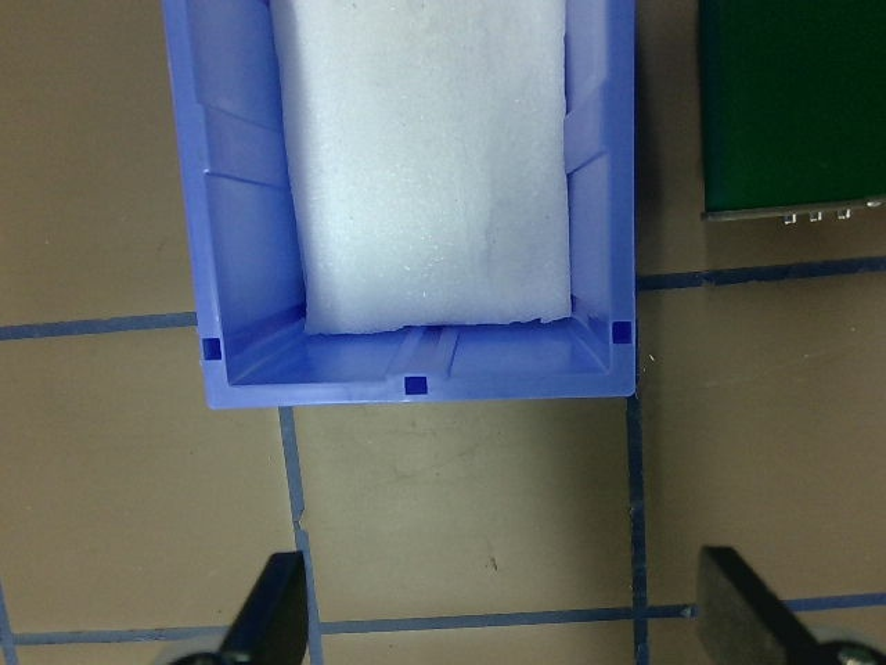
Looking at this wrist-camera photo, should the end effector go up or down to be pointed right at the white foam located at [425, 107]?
up
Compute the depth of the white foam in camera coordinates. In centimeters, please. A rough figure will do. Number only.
38
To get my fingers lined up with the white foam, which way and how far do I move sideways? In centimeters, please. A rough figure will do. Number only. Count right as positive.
-3
